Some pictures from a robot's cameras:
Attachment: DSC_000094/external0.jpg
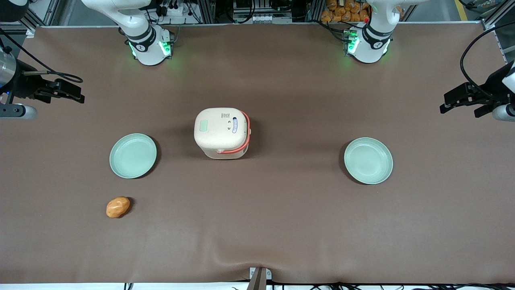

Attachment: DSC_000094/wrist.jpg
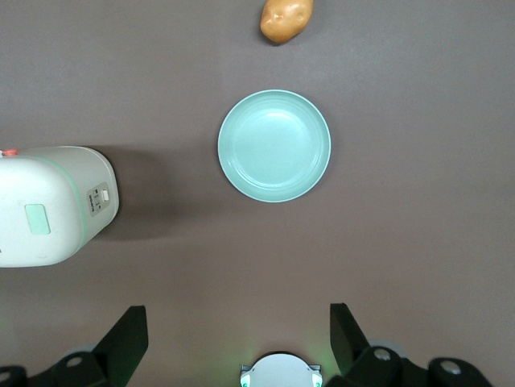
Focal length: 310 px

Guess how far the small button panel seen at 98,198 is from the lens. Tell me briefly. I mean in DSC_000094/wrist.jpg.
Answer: Approximately 50.5 cm.
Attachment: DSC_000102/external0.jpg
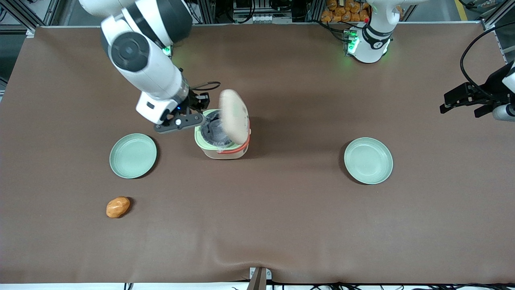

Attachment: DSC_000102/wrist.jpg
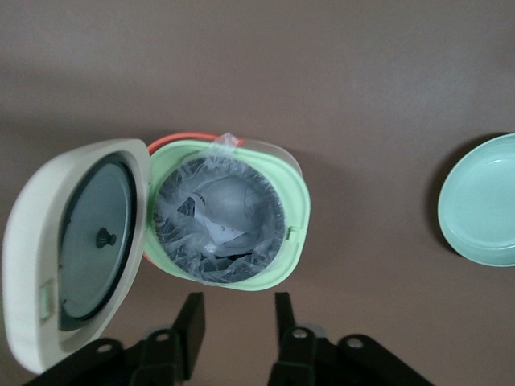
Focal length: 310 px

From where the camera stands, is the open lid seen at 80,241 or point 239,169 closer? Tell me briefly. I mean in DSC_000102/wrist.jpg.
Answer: The closer one is the open lid seen at 80,241.
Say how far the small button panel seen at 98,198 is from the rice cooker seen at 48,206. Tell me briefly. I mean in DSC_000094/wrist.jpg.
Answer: Approximately 9.0 cm.
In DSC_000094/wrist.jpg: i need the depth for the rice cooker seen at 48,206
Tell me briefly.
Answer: Depth: 41.8 cm.
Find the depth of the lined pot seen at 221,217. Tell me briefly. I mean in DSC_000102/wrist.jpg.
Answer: It's 32.6 cm away.
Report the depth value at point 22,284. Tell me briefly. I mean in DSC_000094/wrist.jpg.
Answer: That's 66.3 cm.
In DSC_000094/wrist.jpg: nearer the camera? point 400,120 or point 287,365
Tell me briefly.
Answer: Point 400,120, I think.
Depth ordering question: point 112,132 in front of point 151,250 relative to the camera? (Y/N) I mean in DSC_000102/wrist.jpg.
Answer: N
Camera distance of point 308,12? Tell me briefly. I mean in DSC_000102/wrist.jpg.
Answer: Roughly 42.5 cm from the viewpoint.
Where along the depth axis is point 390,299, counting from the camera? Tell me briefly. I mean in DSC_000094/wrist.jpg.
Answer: It's 65.5 cm away.
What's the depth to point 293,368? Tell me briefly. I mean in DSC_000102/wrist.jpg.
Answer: Estimated at 8.1 cm.
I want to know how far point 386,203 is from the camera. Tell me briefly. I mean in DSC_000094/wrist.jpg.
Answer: Roughly 59.5 cm.
